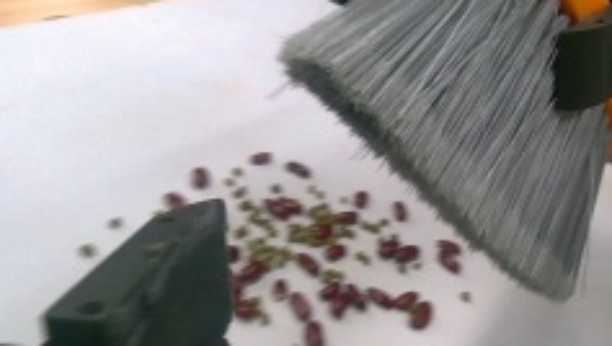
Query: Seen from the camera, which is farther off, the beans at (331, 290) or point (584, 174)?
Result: beans at (331, 290)
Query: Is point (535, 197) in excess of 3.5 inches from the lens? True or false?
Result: true
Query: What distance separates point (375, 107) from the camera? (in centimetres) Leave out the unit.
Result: 11.5
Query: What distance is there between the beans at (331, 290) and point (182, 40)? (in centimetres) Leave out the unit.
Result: 28.2
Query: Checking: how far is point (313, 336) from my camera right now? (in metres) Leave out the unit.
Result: 0.244
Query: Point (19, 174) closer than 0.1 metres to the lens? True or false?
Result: false
